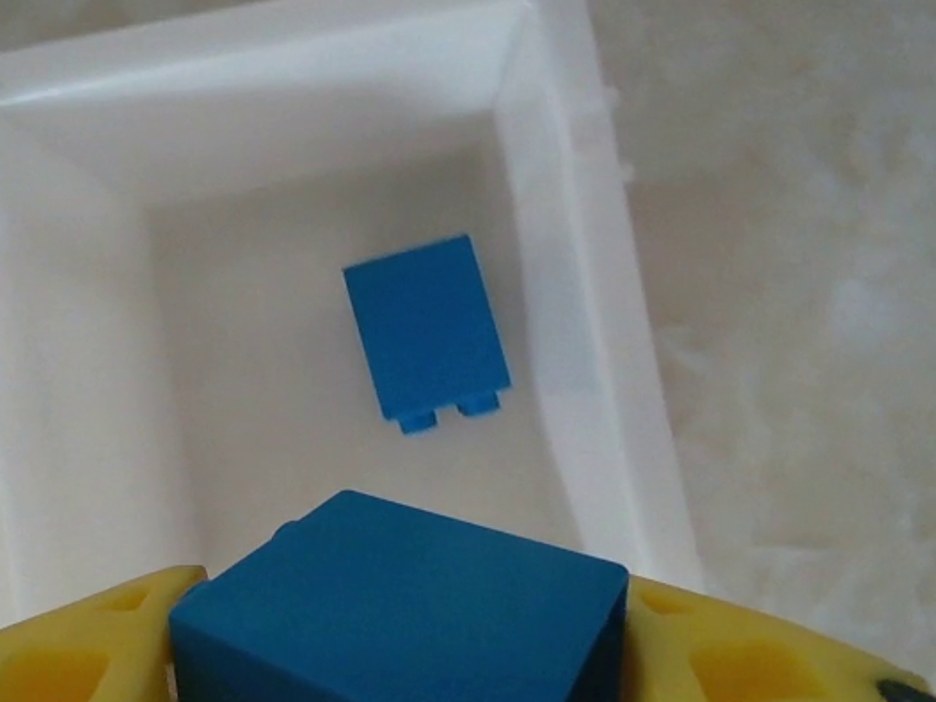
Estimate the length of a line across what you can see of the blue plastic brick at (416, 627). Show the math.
Actual size ~ 4.8 cm
Edge pixels: (171, 627), (624, 627)
Size in the image = 624 - 171 = 453 px
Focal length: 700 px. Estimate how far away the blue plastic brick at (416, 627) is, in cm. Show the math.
Distance = focal length * actual size / size in the image = 700 * 4.8 / 453 = 7.4 cm
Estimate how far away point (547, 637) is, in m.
0.071
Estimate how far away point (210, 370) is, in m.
0.202
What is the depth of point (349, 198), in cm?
20.2
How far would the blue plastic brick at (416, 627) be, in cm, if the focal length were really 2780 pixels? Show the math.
Distance = focal length * actual size / size in the image = 2780 * 4.8 / 453 = 29.5 cm
